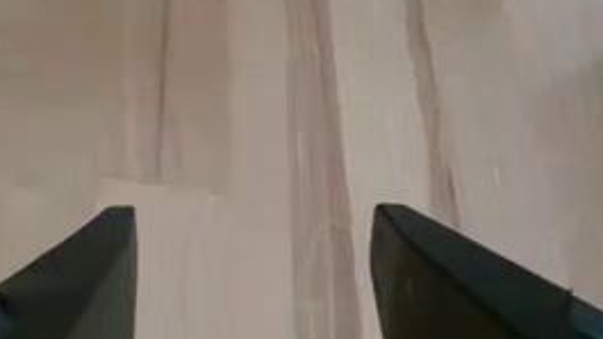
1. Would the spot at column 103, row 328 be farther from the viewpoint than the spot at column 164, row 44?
nope
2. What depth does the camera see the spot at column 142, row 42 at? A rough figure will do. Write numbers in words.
twenty-eight centimetres
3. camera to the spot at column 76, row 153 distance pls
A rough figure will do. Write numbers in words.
twenty-five centimetres
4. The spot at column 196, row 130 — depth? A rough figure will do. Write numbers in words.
twenty-eight centimetres
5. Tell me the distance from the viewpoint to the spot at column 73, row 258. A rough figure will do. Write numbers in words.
eight centimetres
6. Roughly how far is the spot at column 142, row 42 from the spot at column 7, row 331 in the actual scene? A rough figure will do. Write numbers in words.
twenty-two centimetres
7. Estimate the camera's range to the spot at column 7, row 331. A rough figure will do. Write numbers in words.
seven centimetres
